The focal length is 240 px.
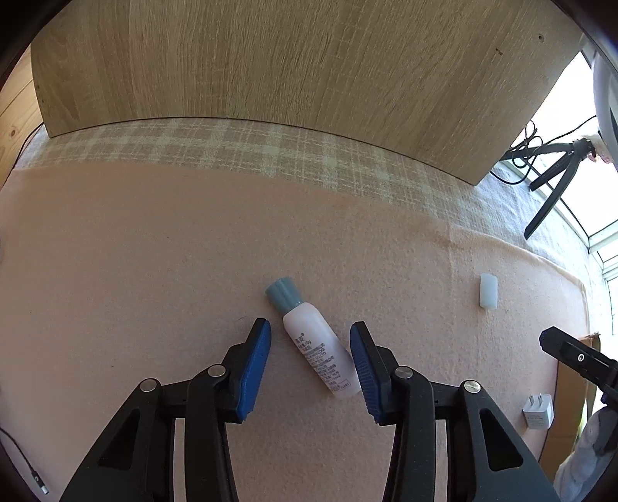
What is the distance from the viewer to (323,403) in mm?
121

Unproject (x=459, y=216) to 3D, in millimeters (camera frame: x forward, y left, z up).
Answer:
(209, -156, 46)

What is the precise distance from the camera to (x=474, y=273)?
0.184 m

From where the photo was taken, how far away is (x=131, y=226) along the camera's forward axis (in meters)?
0.130

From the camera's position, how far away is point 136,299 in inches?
4.59

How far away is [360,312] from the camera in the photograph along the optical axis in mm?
147

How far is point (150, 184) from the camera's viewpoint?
0.143 metres

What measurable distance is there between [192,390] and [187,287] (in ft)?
0.251

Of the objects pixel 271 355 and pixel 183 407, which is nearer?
pixel 183 407

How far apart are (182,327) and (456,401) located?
13.8 cm

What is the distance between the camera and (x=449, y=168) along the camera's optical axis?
0.224m

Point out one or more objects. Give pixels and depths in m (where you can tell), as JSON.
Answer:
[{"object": "plaid cloth", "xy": [193, 143], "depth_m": 0.164}, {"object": "wooden panel", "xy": [270, 62], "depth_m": 0.136}, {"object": "white plug adapter", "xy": [538, 410]}, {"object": "pink felt mat", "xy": [135, 270], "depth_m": 0.122}, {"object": "small white bottle", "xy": [315, 344], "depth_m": 0.117}]

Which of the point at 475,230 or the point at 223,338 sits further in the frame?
the point at 475,230

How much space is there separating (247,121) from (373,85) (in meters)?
0.116

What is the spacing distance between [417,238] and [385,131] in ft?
0.350

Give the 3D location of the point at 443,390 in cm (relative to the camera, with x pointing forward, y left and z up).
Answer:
(6.9, -5.0, -4.8)

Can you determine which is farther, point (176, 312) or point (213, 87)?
point (213, 87)

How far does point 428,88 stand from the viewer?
0.481 feet
